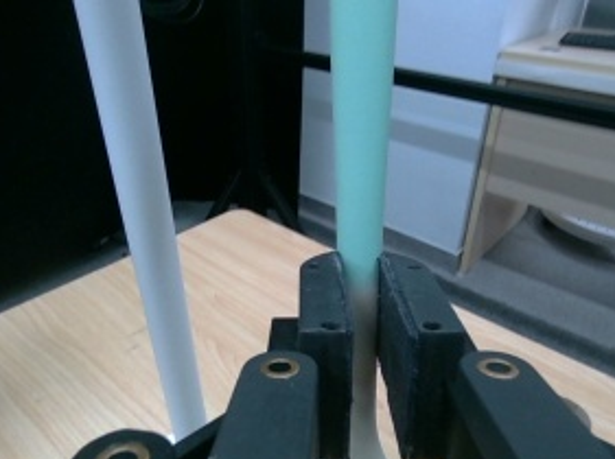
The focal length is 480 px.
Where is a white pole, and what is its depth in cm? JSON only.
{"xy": [121, 62], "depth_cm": 14.5}
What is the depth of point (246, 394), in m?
0.064
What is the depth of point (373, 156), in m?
0.088
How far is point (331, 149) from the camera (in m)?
1.725
